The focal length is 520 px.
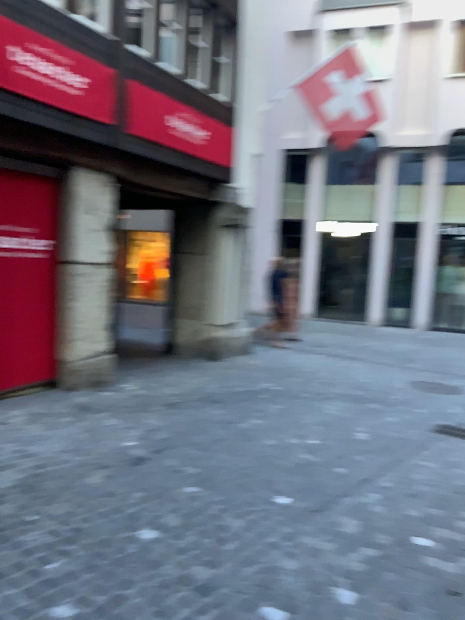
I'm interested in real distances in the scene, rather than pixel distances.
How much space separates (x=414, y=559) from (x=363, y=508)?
59 centimetres

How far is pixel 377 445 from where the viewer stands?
178 inches

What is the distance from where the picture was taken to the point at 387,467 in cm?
400

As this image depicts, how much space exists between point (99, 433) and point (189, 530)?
163 centimetres

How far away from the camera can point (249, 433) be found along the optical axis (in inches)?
178

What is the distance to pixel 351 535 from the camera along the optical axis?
2.84 meters

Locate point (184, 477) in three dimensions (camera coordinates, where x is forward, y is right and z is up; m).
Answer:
(3.41, -0.31, -1.14)

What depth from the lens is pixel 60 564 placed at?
231 centimetres

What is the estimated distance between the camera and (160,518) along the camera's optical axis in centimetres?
281

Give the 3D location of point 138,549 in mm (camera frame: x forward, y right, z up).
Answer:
(2484, -447, -1178)

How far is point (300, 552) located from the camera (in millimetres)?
2611

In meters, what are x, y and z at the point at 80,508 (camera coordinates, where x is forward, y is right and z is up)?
(2.84, -0.83, -1.12)

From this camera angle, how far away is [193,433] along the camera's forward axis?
4.36 m

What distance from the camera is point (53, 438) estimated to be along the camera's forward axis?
12.8 ft
